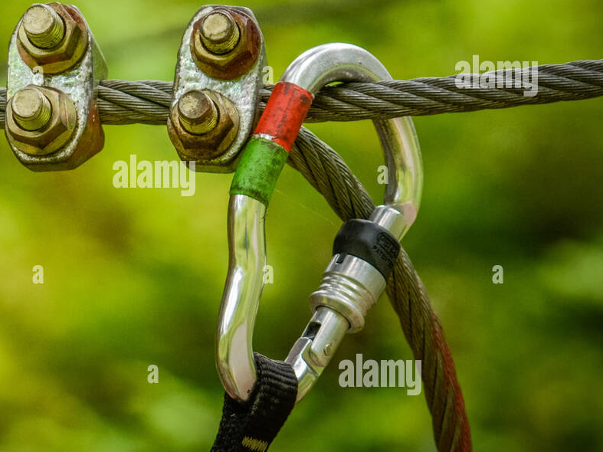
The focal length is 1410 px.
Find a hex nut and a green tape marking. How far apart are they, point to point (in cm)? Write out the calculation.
Hex nut: pixel (232, 57), depth ≈ 41.0 cm
Green tape marking: pixel (259, 169), depth ≈ 39.2 cm
Difference across the image ≈ 3.4 cm
Depth difference = 41.0 − 39.2 = 1.8 cm
Total distance = √(difference across the image² + depth difference²) = √(3.4² + 1.8²) = 3.8 cm
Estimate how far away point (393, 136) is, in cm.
43.8
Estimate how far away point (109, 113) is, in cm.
43.1
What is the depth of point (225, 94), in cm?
41.5
